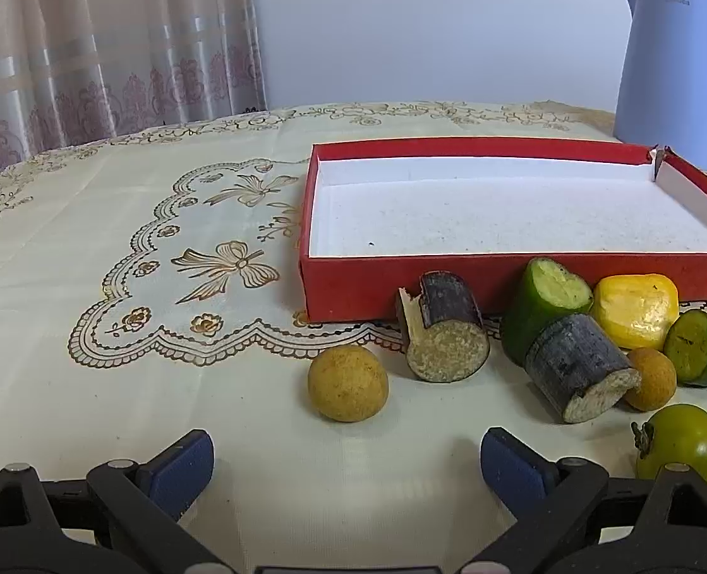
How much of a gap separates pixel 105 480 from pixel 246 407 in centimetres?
9.8

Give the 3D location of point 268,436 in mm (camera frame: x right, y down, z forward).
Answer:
(-32, 56, 170)

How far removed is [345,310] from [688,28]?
20.10 inches

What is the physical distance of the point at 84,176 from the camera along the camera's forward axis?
46.4cm

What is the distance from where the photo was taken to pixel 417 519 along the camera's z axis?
0.449 ft

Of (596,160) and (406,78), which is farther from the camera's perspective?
(406,78)

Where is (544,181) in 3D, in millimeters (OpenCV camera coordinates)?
(157, -89, 362)

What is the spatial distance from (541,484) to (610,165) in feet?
1.20

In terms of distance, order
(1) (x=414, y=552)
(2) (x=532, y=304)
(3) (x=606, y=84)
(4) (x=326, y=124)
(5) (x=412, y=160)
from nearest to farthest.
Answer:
(1) (x=414, y=552) → (2) (x=532, y=304) → (5) (x=412, y=160) → (4) (x=326, y=124) → (3) (x=606, y=84)

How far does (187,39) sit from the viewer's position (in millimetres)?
1052

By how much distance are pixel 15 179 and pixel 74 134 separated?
415 mm

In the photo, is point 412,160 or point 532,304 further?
point 412,160

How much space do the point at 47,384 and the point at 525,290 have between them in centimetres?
22.7

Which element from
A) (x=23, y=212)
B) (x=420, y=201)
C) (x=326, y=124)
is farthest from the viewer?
(x=326, y=124)

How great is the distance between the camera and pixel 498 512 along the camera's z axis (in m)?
0.14

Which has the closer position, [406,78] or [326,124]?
[326,124]

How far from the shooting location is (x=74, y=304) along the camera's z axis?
0.827 feet

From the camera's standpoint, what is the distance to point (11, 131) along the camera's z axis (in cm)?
67.0

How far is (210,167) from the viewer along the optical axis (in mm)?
433

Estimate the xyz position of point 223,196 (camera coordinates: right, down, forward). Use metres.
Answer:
(-0.104, -0.073, 0.366)

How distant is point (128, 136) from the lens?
59.4cm

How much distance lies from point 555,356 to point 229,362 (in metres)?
0.14

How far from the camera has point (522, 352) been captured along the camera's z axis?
19.0 cm
